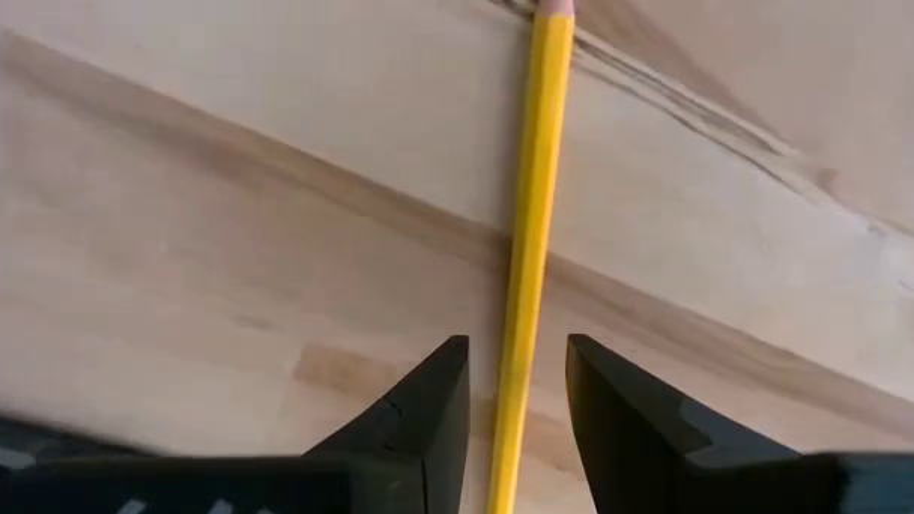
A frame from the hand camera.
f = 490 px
What vertical offset, in the gripper frame, lies between the yellow pencil at 525,226 and the gripper's approach axis? I need it in millimeters. Answer in JSON. Count down as positive. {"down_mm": -27}
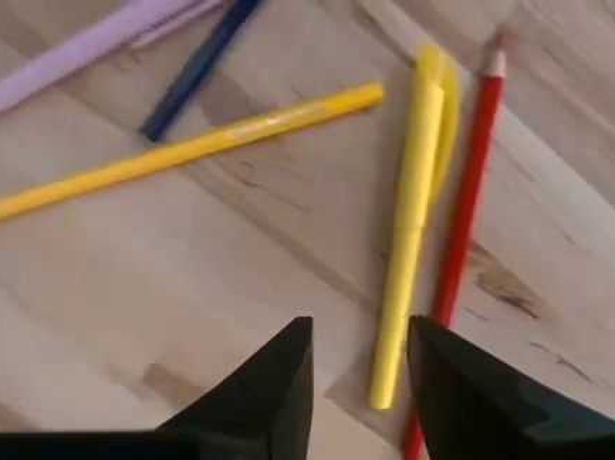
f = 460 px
What vertical offset, in the gripper frame, lies between the thin yellow pencil at 179,151 and the gripper's approach axis? I need it in millimeters. Answer in JSON. Positive means down. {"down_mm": -33}
